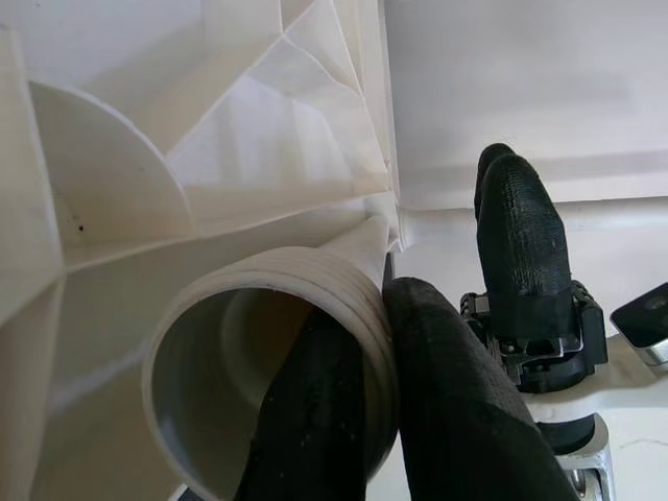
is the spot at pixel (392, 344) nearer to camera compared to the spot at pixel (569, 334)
Yep.

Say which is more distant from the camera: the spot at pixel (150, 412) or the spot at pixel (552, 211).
spot at pixel (552, 211)

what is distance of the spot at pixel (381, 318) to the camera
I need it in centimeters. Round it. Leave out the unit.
8

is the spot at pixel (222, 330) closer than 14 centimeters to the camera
Yep.

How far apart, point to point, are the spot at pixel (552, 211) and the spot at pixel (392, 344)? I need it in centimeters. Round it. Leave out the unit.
13

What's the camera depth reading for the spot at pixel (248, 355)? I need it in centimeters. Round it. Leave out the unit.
11

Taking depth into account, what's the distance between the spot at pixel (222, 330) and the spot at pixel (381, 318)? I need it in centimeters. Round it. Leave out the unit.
4

